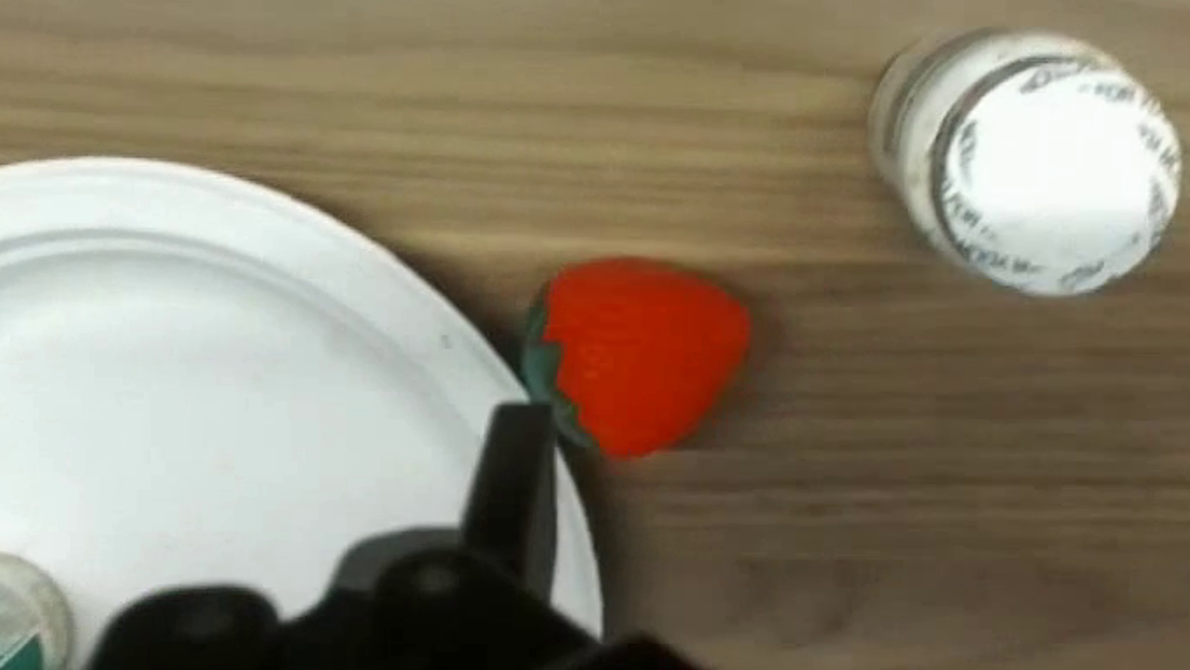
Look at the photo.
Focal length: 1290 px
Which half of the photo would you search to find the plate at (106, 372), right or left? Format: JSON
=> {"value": "left"}
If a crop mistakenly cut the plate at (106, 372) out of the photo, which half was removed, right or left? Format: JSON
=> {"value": "left"}
